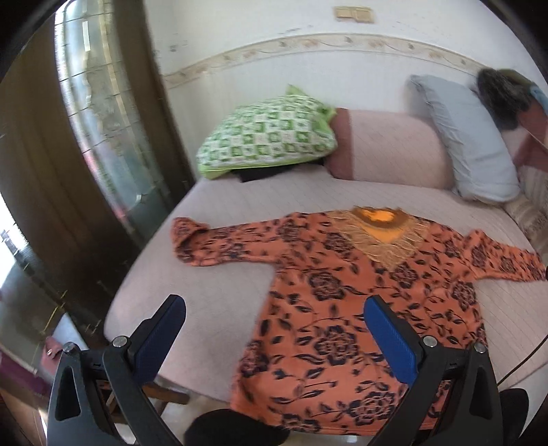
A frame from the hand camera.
Input: Depth estimate for the spot at pixel (360, 360), please. (in millimetres)
Output: 269 millimeters.
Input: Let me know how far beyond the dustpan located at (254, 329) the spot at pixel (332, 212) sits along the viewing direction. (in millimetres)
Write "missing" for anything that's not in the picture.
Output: missing
Input: Which is closer to the camera if you compare the bed located at (212, 284) and the spot at pixel (256, 347)? Write "missing" for anything that's not in the picture.
Output: The spot at pixel (256, 347).
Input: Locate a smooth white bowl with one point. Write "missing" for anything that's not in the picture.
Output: missing
Input: What is the depth value of the spot at pixel (318, 379)? (in millimetres)
Output: 263 millimeters.
